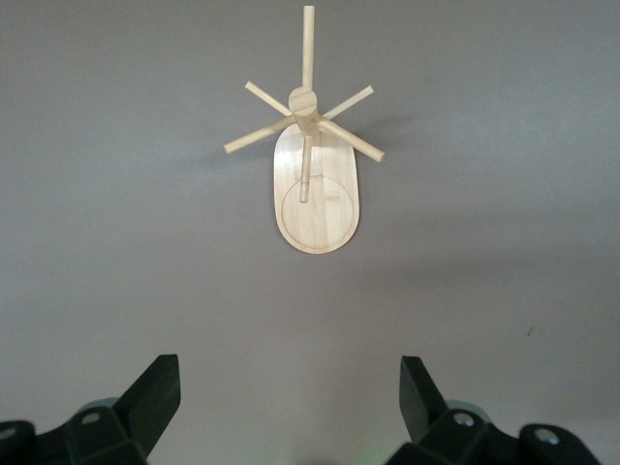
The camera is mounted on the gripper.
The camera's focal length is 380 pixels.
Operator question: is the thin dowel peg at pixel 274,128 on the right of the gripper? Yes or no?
no
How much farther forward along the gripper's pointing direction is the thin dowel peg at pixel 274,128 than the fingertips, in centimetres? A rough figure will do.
22
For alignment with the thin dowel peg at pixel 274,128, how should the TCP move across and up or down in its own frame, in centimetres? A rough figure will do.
3 left, 15 up
